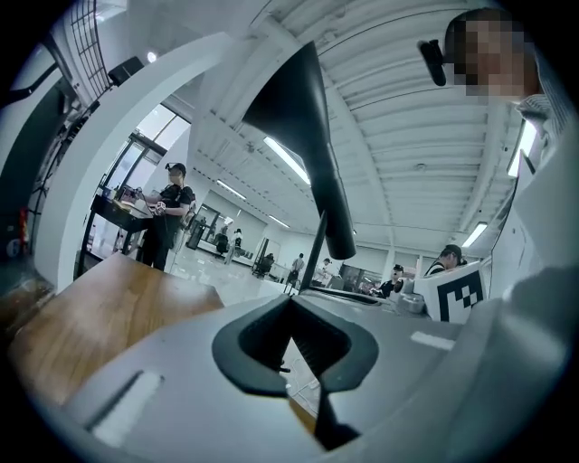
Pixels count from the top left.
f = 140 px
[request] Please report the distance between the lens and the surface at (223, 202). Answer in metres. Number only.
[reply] 5.223
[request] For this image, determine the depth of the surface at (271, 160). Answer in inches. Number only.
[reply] 112.9
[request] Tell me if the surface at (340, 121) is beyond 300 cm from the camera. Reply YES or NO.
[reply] NO.
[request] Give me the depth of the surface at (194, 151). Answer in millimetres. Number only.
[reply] 3156
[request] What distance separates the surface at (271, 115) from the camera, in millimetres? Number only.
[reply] 118
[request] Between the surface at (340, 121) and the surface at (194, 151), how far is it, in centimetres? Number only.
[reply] 392.6
